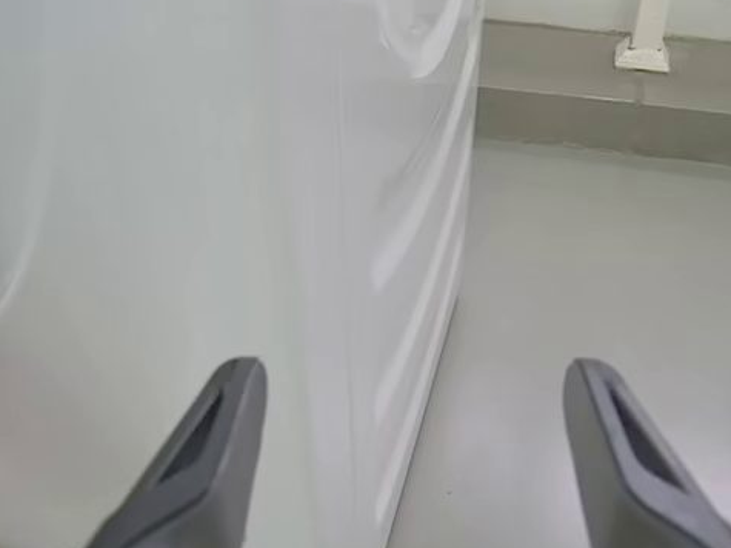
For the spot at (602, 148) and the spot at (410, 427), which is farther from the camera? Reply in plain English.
The spot at (602, 148) is further away.
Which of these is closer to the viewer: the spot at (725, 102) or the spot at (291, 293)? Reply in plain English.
The spot at (291, 293), it seems.
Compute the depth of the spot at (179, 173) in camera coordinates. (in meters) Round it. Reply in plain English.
It's roughly 0.23 m from the lens.
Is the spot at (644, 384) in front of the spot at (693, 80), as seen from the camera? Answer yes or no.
yes
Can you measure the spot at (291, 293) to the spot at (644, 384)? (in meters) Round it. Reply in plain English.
Roughly 0.54 m.
